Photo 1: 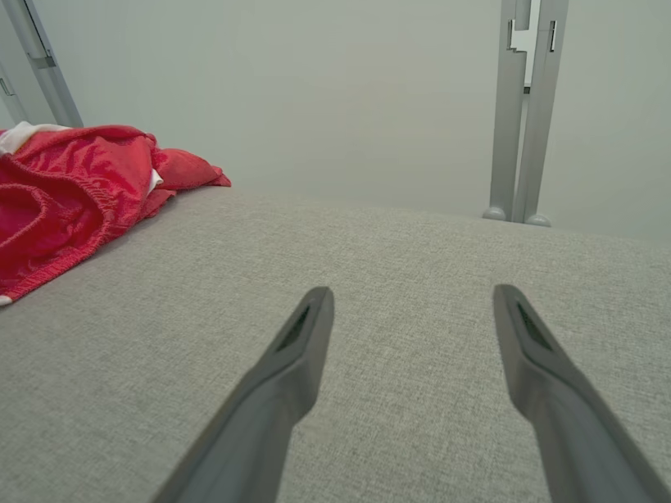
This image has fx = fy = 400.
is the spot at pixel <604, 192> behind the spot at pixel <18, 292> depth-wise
Yes.
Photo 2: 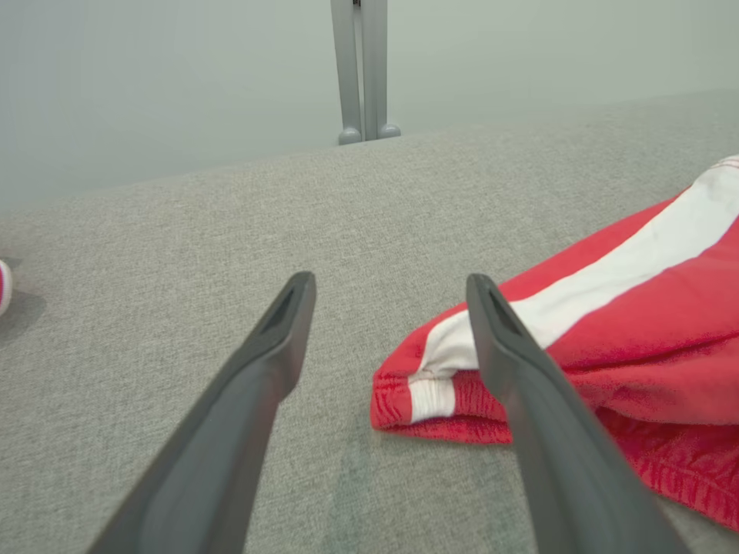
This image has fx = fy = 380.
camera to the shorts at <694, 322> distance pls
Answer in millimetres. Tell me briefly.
Looks like 120 mm.
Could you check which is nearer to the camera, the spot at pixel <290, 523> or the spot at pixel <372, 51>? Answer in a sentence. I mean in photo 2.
The spot at pixel <290, 523> is nearer the lens.
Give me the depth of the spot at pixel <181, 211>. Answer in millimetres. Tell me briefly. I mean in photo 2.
276 mm, roughly.
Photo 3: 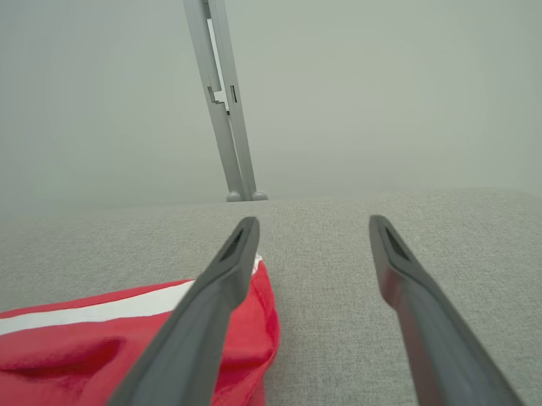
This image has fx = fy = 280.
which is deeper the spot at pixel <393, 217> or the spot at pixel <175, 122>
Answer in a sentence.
The spot at pixel <175, 122> is further.
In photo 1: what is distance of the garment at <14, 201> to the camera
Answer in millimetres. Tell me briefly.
Approximately 347 mm.
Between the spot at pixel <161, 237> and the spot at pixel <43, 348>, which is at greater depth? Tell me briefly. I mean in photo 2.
The spot at pixel <161, 237>, I'd say.
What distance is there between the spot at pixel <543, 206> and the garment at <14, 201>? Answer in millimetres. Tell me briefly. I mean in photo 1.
About 614 mm, straight-line.
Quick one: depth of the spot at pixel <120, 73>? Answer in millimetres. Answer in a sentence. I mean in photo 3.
I'd say 646 mm.
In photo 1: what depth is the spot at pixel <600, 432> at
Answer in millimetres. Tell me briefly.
Maybe 60 mm.
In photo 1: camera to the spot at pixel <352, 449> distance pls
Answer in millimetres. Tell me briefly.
Looks like 162 mm.
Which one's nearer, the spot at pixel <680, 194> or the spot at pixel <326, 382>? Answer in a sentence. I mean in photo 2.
The spot at pixel <326, 382> is closest.
